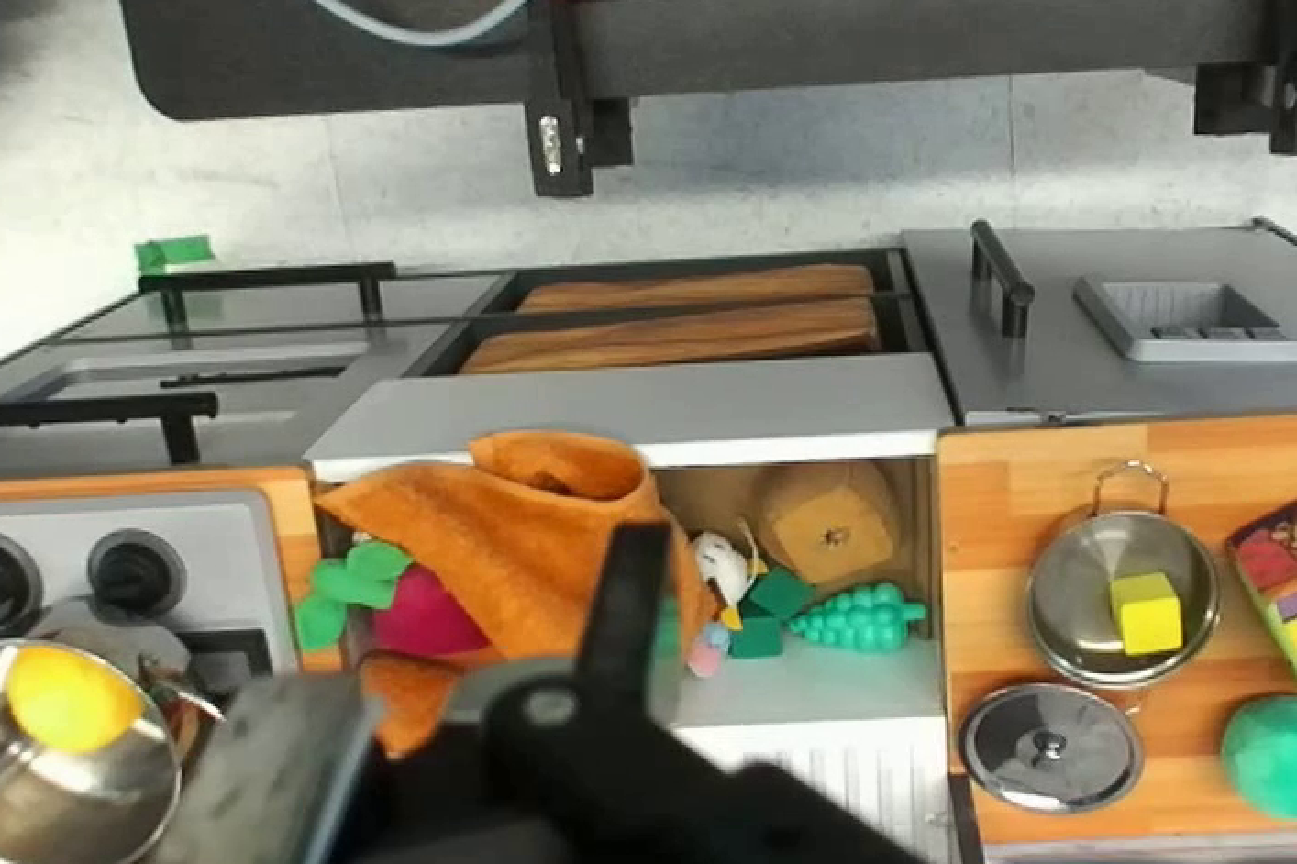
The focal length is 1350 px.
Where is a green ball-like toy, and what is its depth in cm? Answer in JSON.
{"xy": [1292, 756], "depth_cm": 68.7}
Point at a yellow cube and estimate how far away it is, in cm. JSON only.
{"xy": [1145, 600], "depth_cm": 69.7}
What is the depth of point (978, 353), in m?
0.855
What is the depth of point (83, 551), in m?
0.716
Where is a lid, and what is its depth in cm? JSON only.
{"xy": [1046, 734], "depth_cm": 74.0}
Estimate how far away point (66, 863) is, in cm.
72.8
